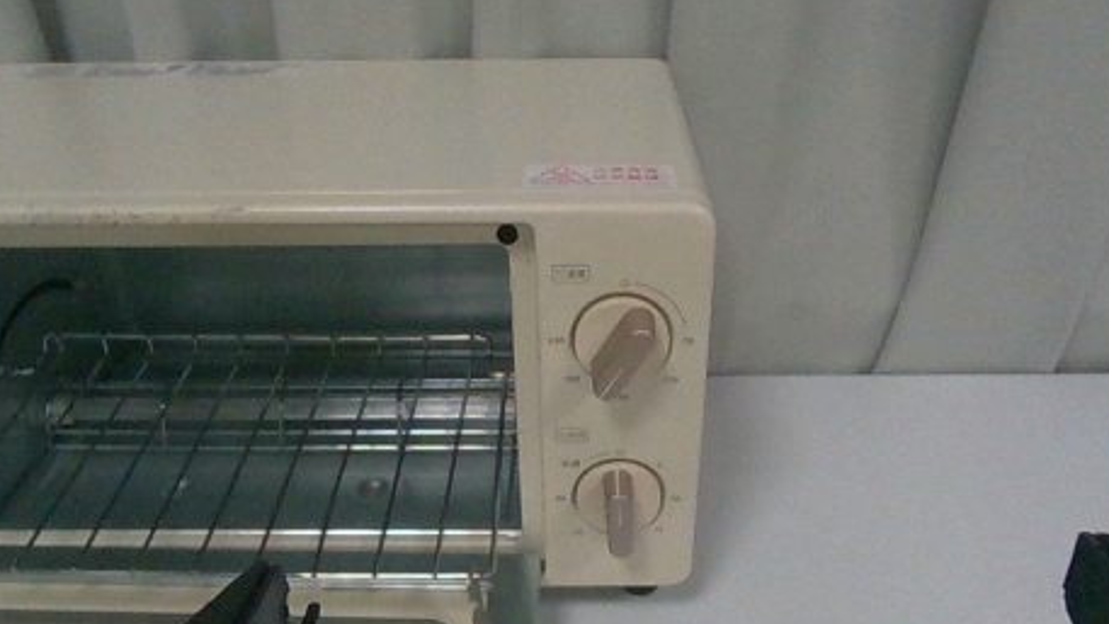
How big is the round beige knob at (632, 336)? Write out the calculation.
Physical size ≈ 3.4 cm
Endpoints: (583, 361), (665, 320)
Size in pixels = √((665 - 583)² + (361 - 320)²) = 92 px
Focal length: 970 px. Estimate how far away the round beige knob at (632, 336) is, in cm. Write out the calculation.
Depth = focal length · physical size / size in pixels = 970 · 3.4 / 92 = 35.8 cm
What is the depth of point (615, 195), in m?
0.34
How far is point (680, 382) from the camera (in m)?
0.36
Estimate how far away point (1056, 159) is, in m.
0.51
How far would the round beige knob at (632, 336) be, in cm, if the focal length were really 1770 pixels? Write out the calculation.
Depth = focal length · physical size / size in pixels = 1770 · 3.4 / 92 = 65.4 cm
